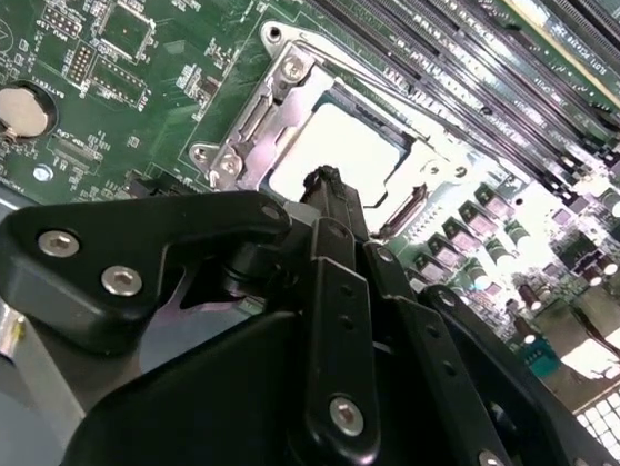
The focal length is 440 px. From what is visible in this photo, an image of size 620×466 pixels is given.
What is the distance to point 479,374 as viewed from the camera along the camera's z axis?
106 millimetres

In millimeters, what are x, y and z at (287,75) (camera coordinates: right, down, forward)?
(-8, -58, 162)

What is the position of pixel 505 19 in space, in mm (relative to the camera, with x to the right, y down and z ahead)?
(69, -76, 156)

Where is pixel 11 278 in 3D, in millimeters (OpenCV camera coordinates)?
(-48, 7, 68)

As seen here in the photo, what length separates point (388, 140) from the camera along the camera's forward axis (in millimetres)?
176

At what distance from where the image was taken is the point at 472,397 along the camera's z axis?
82mm

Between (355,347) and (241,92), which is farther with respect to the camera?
(241,92)

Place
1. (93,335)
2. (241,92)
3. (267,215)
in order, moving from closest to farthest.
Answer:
(93,335), (267,215), (241,92)

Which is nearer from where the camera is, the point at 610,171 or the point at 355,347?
the point at 355,347

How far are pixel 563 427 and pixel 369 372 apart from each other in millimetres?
48

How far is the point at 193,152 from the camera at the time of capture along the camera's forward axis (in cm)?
18.3

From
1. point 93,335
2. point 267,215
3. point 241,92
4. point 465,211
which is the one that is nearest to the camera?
point 93,335

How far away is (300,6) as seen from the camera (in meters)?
0.155

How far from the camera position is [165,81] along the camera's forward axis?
169 mm

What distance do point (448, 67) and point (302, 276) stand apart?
0.357 feet

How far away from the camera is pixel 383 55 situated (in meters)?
0.162

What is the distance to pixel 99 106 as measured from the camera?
173mm

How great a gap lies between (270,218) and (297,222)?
15 mm

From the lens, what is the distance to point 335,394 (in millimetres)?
68

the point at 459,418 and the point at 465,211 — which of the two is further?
the point at 465,211

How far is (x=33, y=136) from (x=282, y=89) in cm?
10.3

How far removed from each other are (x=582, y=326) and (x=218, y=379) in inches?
7.87

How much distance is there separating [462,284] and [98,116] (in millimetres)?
183
